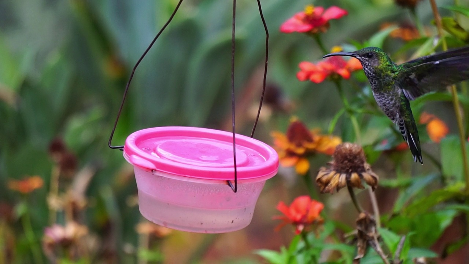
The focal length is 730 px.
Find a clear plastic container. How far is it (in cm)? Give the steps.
Position in the image: (198, 177)
Edges: (125, 158), (263, 186)
Apparent span = √((263 − 125)² + (186 − 158)²) = 141 px
Real span ≈ 9.3 cm
Depth = focal length × real span / apparent span = 730 × 9.3 / 141 = 48.1 cm
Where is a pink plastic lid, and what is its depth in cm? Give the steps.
Position in the image: (199, 153)
Edges: (125, 145), (277, 161)
Apparent span = √((277 − 125)² + (161 − 145)²) = 153 px
Real span ≈ 10.6 cm
Depth = focal length × real span / apparent span = 730 × 10.6 / 153 = 50.6 cm
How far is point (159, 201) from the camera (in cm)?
48.3
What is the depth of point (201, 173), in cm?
45.4
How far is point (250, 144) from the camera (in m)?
0.541
